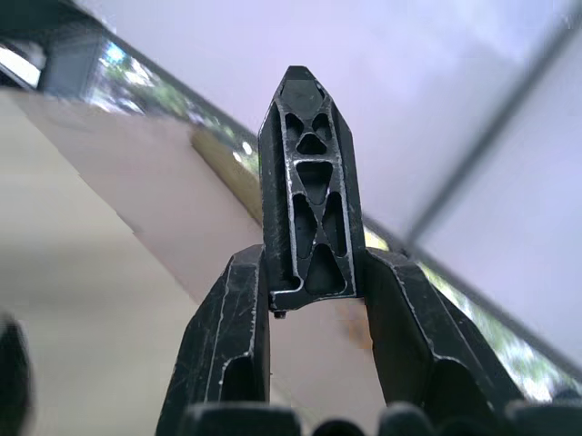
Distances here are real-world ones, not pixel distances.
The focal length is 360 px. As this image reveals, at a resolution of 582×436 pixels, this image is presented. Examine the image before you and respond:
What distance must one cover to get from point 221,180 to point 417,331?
23.91 inches

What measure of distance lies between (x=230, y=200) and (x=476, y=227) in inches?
17.55

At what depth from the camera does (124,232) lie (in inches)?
15.35

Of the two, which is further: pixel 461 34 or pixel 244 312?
pixel 461 34

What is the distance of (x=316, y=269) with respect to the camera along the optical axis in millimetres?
92

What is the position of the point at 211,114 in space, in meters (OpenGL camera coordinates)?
(-0.194, 0.244, -0.859)

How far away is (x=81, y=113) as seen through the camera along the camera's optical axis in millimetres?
611

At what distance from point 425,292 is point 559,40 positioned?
29.17 inches

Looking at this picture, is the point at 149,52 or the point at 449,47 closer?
the point at 449,47

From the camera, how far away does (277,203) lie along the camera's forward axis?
9.7 cm

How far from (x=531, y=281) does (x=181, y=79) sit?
2.903 ft

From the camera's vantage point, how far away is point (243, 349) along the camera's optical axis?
60mm

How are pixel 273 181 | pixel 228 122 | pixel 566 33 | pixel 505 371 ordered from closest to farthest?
pixel 505 371, pixel 273 181, pixel 566 33, pixel 228 122

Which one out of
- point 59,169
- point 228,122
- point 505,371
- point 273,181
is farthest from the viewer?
point 228,122

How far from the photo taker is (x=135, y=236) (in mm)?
393

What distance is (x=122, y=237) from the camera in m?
0.380

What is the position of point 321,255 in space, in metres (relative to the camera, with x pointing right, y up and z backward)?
(0.008, -0.010, -0.093)

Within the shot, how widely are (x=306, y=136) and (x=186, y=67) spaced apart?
2.992 feet

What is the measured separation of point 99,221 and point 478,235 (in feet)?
1.988

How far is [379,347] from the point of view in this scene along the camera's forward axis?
3.22 inches

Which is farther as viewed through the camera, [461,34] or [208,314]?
[461,34]

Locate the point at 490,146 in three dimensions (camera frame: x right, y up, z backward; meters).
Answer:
(0.362, 0.125, -0.641)

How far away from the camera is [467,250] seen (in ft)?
2.117
